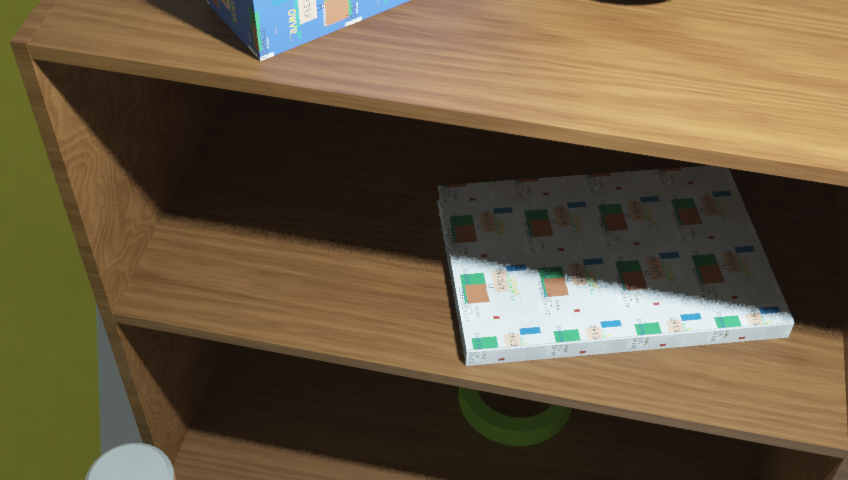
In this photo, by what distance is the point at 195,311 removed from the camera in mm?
770

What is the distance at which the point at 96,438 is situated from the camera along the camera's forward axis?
189.4cm

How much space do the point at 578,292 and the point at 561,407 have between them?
234 millimetres

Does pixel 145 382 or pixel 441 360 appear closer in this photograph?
pixel 441 360

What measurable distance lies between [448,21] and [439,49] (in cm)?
2.5

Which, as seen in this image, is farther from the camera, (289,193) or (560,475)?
(560,475)

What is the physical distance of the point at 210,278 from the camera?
790mm

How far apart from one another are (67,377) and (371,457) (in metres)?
1.17

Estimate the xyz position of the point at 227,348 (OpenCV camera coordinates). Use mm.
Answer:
(-184, 102, 1037)

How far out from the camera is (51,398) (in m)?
1.95

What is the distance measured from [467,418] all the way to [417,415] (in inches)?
1.77

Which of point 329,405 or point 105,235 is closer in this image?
point 105,235

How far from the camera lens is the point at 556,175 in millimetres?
864

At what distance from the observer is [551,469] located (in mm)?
957

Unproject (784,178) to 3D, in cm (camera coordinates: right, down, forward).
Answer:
(28.2, -4.8, 86.6)

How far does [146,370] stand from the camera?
85.1cm

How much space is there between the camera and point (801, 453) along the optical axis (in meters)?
0.83
